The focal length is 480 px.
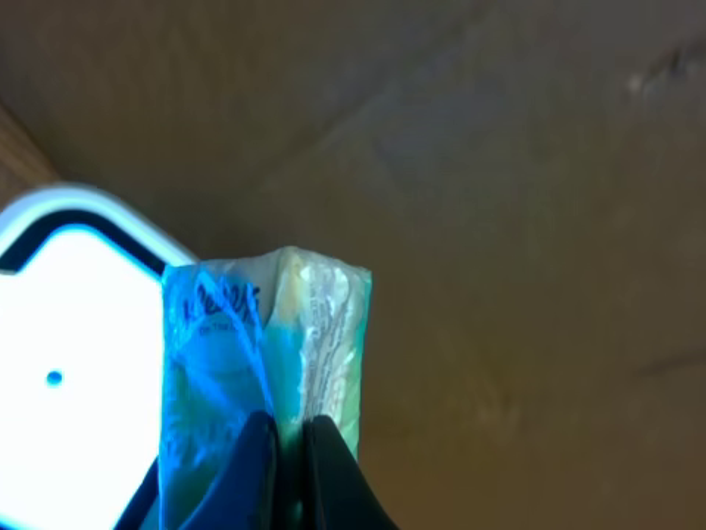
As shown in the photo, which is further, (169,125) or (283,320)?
(169,125)

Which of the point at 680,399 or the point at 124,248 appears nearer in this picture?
the point at 124,248

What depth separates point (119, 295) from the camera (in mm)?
124

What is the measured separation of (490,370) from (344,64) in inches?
5.22

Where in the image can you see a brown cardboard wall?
(544, 175)

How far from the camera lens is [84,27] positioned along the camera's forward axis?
0.192m

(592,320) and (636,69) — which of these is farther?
(592,320)

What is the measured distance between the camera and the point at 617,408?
0.191 meters

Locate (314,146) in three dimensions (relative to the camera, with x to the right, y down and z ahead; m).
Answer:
(-0.015, -0.045, 0.182)

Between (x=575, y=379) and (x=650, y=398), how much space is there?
0.025m

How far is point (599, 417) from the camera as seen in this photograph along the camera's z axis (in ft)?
0.641

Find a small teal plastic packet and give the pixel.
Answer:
[262,342]

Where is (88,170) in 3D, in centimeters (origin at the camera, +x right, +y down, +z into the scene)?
(-13.2, -4.8, 22.6)

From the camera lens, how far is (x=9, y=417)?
10.4 cm

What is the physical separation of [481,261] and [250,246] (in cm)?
10.1

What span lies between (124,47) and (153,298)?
12.4 centimetres

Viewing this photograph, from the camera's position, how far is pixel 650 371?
7.04 inches

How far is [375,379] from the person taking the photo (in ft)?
0.750

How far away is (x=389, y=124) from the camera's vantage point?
16.8 centimetres
